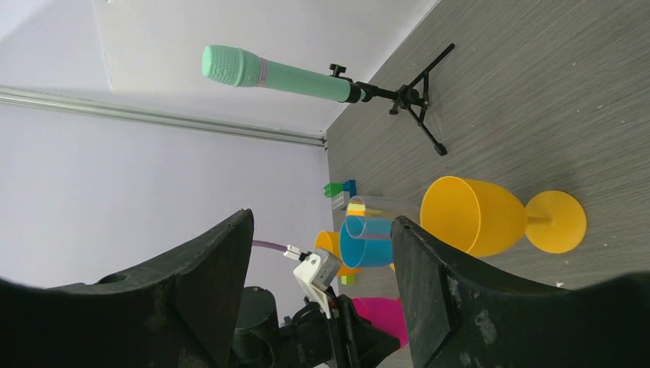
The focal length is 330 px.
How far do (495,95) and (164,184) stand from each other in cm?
78.9

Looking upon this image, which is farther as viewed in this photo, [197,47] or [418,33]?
[197,47]

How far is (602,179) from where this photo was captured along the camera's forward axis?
0.352 metres

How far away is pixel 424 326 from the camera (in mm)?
99

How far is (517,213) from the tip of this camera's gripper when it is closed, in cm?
25.9

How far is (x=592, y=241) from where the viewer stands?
0.355m

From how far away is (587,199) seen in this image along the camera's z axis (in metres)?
0.364

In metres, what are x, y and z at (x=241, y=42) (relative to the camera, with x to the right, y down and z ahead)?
(-0.183, -0.306, 0.709)

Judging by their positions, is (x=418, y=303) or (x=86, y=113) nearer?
(x=418, y=303)

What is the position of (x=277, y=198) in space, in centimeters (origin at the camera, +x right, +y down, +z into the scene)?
(-14.9, 3.9, 99.6)

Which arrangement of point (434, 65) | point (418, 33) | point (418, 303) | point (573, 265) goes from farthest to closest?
point (418, 33)
point (434, 65)
point (573, 265)
point (418, 303)

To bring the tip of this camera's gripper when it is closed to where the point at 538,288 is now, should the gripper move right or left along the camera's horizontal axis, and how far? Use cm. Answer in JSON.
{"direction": "right", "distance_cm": 4.8}

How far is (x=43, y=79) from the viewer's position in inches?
29.99

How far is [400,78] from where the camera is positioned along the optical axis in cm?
70.6

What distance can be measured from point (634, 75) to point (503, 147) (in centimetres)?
15.6

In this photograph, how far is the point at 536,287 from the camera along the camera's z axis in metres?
0.072

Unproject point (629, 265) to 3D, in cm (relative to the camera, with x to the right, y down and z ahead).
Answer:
(30.0, 8.0, 32.6)

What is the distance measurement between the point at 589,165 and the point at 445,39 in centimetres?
33.7

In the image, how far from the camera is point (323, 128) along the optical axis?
1.055m

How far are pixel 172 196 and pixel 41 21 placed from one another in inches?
17.38

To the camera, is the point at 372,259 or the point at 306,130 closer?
the point at 372,259

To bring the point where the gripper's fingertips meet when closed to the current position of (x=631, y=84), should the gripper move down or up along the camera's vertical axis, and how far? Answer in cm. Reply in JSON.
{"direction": "up", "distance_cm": 11.9}

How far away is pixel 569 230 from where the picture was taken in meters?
0.375

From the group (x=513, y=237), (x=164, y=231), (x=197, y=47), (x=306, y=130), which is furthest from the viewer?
(x=306, y=130)

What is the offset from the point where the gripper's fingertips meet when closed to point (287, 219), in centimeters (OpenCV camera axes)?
(-11.3, 8.6, 83.8)

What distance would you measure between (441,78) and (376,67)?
0.846ft

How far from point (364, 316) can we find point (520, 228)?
23.1 centimetres
